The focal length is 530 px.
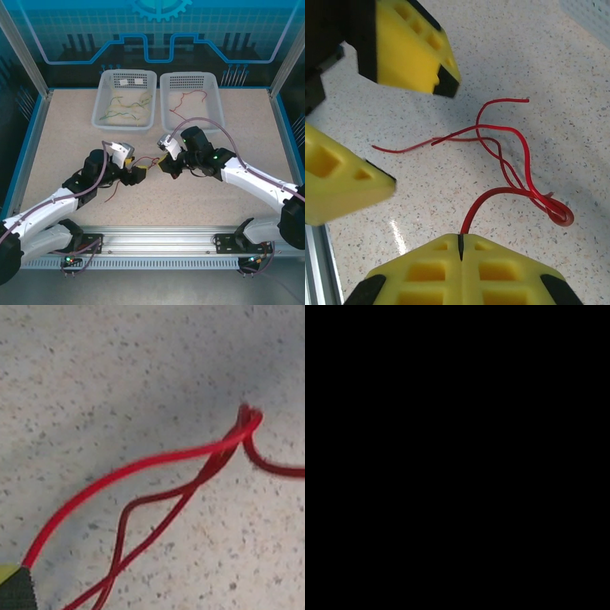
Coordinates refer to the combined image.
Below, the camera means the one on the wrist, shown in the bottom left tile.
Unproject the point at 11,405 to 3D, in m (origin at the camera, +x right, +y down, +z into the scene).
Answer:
(-0.075, -0.028, 0.294)

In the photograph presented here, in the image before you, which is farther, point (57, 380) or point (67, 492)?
point (57, 380)

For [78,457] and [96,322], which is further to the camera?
[96,322]

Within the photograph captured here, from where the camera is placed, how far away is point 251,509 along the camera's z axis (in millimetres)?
287

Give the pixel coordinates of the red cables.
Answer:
(247, 423)

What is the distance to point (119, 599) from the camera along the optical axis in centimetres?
25.2

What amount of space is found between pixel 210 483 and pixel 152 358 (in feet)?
0.298

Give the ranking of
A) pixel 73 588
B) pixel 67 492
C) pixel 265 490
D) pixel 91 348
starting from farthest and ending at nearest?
pixel 91 348 → pixel 265 490 → pixel 67 492 → pixel 73 588

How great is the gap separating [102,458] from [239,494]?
7.6 cm

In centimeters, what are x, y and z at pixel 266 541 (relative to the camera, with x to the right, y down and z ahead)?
(6.0, 4.4, 27.8)

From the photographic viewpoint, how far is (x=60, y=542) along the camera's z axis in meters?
0.261

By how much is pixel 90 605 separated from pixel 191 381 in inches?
5.74

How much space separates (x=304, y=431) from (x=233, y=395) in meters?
0.050

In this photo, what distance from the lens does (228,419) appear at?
0.316 metres

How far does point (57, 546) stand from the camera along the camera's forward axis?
260 mm

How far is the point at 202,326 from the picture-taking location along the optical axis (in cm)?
35.3

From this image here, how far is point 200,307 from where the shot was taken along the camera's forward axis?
0.363 metres

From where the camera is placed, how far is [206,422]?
312 mm
